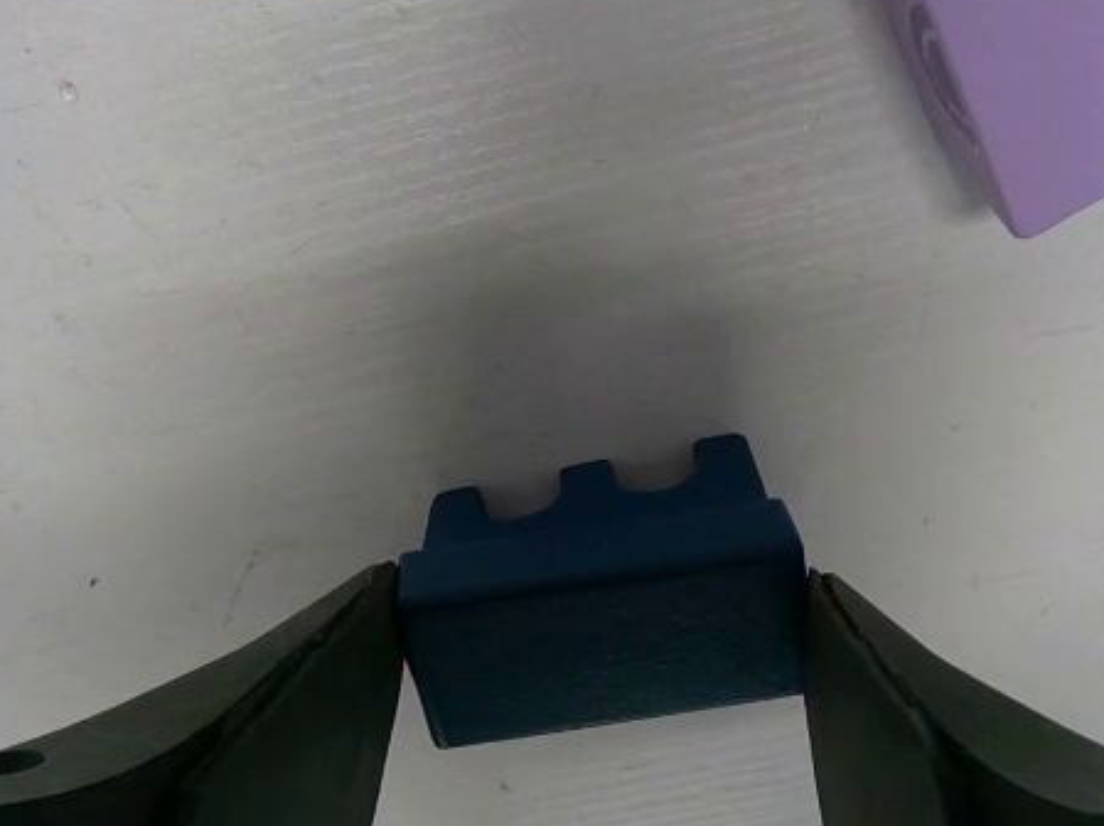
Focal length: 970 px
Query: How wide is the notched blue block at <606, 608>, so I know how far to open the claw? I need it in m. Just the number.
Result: 0.061
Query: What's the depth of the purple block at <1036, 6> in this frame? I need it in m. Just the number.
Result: 0.121
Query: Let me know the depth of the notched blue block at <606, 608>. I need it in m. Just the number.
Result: 0.146
